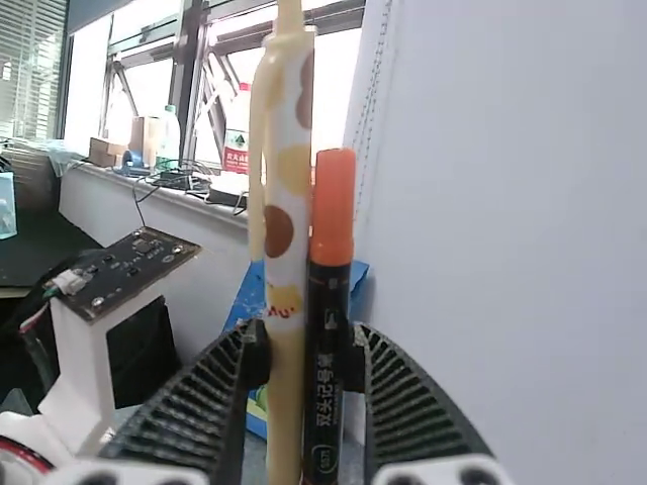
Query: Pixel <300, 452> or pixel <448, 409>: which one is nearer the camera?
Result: pixel <448, 409>
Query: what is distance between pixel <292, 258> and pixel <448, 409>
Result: 50 mm
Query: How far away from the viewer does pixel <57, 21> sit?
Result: 2287 mm
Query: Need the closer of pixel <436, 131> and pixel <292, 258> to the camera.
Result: pixel <292, 258>
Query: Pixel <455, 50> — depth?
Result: 560 mm
